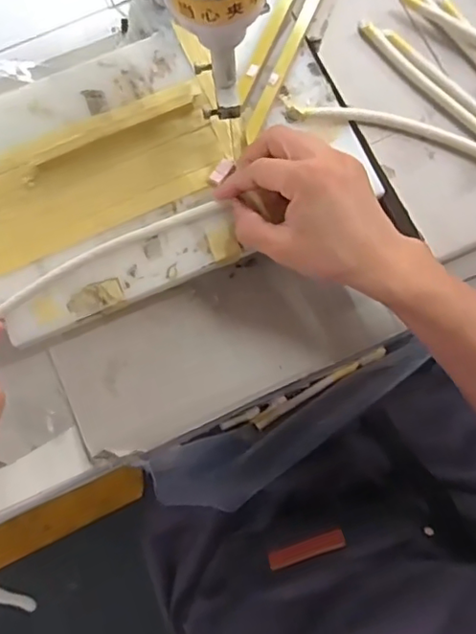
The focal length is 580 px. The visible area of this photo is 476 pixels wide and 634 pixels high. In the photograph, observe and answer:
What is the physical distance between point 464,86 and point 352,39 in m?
0.095

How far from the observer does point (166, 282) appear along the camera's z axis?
1.408 feet

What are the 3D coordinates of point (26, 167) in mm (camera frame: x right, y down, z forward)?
(-165, -118, 443)

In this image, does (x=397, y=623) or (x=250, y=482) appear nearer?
(x=397, y=623)

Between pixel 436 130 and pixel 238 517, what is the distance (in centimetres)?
43.1

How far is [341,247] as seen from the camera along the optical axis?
1.245ft

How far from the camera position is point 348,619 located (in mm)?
381

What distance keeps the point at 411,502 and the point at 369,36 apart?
412 millimetres

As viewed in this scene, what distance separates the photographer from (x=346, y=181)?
1.246 ft

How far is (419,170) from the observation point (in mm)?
430

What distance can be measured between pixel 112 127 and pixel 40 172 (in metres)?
0.066

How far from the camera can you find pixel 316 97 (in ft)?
1.458

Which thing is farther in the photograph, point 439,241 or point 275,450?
point 275,450

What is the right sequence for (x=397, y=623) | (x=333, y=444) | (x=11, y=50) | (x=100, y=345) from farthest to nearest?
(x=333, y=444), (x=11, y=50), (x=100, y=345), (x=397, y=623)

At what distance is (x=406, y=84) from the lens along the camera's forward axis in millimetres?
443

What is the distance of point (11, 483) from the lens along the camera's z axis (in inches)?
18.32

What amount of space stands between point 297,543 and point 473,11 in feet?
1.565

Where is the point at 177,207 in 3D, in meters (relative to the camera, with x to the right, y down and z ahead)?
(-0.046, -0.084, 0.435)

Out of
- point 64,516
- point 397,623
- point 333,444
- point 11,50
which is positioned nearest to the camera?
point 397,623

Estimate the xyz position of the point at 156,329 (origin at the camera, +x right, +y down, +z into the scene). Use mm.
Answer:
(-67, 9, 482)

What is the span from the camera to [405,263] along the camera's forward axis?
393 millimetres

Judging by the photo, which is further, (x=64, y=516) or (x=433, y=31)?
(x=64, y=516)

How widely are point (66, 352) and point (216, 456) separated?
0.651 ft
